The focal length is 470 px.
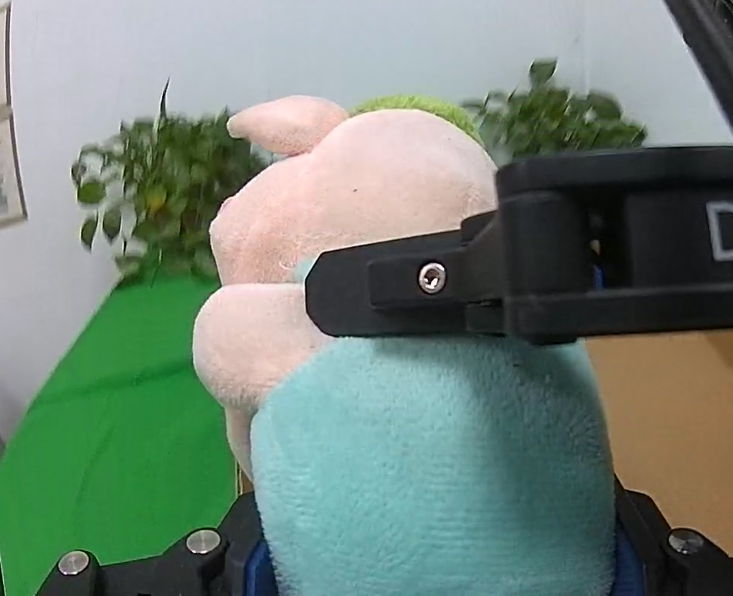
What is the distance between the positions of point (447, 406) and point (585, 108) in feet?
3.481

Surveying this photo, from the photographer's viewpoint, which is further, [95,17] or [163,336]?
[95,17]

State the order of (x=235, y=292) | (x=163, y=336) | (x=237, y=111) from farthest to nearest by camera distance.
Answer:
1. (x=237, y=111)
2. (x=163, y=336)
3. (x=235, y=292)

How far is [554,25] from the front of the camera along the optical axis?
3.206 ft

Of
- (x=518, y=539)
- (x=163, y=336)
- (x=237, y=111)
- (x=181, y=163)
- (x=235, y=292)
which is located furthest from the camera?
(x=237, y=111)

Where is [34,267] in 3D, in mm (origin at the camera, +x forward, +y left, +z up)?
(1188, 1030, 104)

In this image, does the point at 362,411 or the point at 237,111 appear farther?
the point at 237,111

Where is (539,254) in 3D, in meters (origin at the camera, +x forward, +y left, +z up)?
(0.051, -0.020, 0.005)

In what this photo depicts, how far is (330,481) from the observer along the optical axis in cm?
7.7

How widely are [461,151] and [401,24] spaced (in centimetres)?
108.1

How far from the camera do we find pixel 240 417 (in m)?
0.101

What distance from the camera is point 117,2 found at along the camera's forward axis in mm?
932

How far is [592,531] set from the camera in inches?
2.82

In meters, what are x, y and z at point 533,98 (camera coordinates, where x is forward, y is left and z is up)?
(1.014, -0.387, 0.489)

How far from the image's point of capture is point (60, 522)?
0.308m

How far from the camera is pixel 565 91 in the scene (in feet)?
3.107

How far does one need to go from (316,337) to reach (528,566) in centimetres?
5.8

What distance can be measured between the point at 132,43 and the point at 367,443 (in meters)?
1.290

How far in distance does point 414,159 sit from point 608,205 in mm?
61

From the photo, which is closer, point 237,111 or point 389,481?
point 389,481

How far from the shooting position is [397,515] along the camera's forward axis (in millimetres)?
73

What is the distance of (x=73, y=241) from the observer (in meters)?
1.171

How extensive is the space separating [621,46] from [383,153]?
49.46 inches
